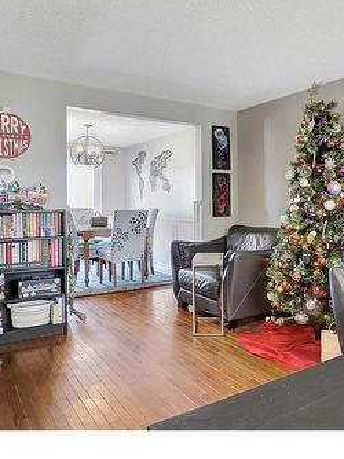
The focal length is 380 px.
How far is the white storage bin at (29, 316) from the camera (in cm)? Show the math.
Endpoints: (10, 317), (50, 311)
Real size ≈ 35.1 cm
Size in pixels = sqrt((50 - 10)^2 + (317 - 311)^2) = 40 px
Depth = focal length * real size / size in pixels = 380 * 35.1 / 40 = 333.4 cm
